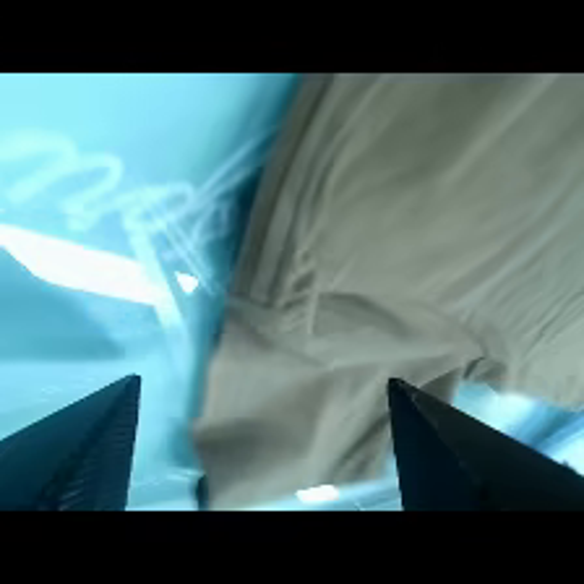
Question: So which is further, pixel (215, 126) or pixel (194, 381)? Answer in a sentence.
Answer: Pixel (194, 381) sits farther back.

